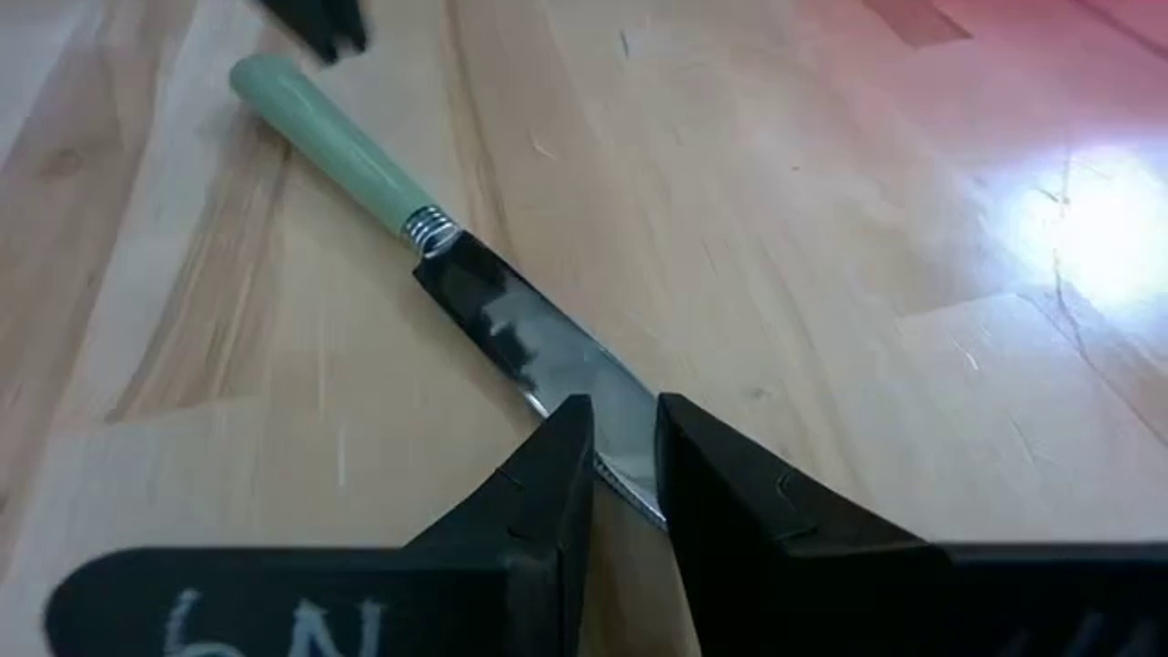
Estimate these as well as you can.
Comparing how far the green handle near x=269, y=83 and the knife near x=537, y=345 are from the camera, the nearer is the knife.
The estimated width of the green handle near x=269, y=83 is 1.4 cm.
